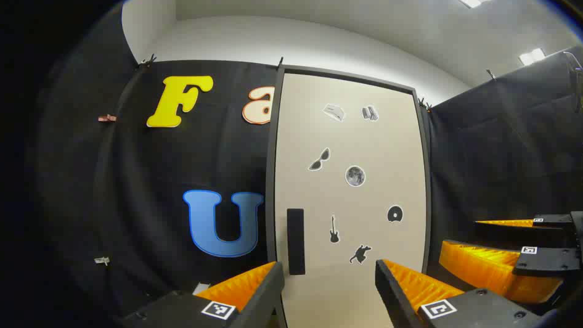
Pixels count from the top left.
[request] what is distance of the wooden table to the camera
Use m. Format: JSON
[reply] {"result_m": null}
[request] Is it pixel [484, 89] or pixel [290, 255] that's closer to the camera? Format: JSON
[reply] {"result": "pixel [290, 255]"}
[request] Do you have the dark upright handle in sight? Format: JSON
[reply] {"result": true}
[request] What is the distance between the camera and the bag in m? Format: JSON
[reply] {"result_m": null}
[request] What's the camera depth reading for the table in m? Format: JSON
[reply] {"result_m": null}
